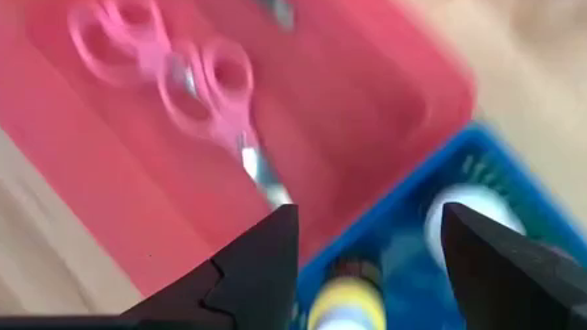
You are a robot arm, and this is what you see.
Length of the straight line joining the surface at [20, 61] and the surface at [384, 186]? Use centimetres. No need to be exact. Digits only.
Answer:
25
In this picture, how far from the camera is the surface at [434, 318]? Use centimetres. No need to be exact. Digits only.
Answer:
25
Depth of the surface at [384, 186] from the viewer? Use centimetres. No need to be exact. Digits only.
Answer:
25
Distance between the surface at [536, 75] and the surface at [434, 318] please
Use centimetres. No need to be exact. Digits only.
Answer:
16
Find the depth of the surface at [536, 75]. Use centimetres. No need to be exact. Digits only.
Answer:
24
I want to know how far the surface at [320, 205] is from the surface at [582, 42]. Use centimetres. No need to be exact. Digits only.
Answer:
18
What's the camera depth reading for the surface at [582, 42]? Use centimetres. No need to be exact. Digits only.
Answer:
23
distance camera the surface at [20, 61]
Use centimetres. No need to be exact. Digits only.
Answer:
30
